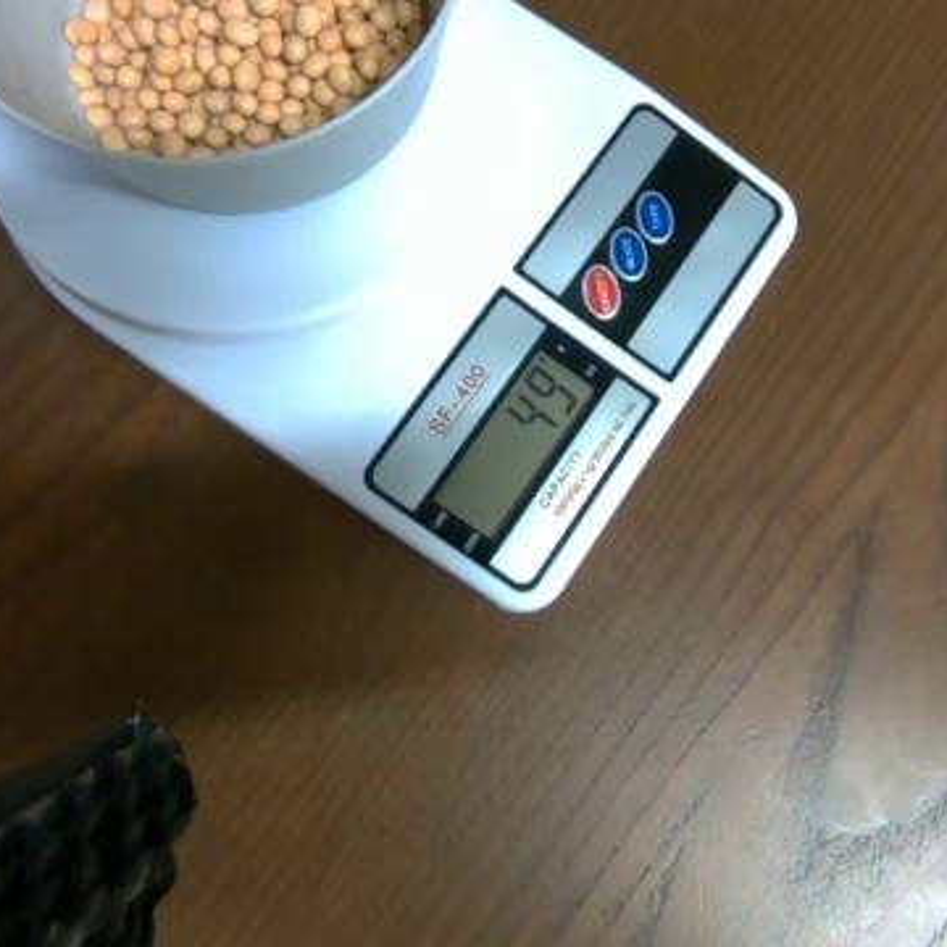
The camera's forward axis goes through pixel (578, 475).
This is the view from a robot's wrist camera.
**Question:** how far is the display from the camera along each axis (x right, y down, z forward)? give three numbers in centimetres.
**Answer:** -1.3, -1.5, 23.7

